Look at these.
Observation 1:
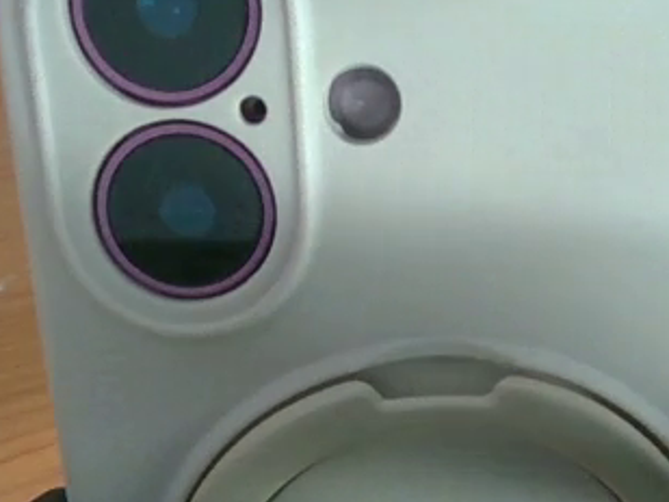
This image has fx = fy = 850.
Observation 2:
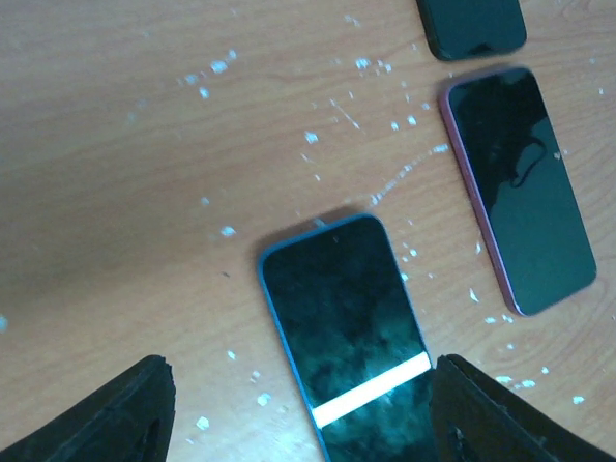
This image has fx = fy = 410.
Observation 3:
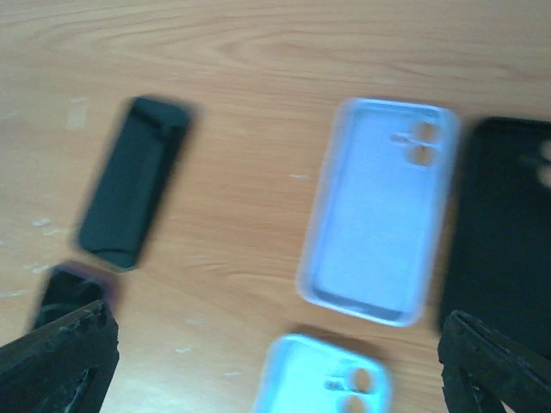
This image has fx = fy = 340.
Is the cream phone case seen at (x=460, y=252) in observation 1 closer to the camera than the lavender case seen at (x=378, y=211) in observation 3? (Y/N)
Y
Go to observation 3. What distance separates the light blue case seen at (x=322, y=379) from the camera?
22.4 cm
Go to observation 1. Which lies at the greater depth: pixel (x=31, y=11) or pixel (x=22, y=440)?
pixel (x=22, y=440)
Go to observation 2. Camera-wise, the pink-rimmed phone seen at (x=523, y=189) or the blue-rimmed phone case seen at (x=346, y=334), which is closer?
the blue-rimmed phone case
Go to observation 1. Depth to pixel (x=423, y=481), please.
7.5 cm
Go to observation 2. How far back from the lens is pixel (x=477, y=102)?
24.4 cm
